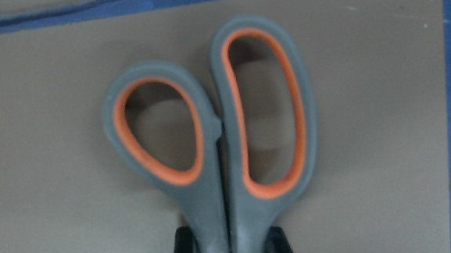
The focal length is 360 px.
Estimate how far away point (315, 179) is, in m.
0.150
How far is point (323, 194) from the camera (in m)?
0.151
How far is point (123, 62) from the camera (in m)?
0.138
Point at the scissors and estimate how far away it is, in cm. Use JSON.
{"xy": [230, 236], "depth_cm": 14.2}
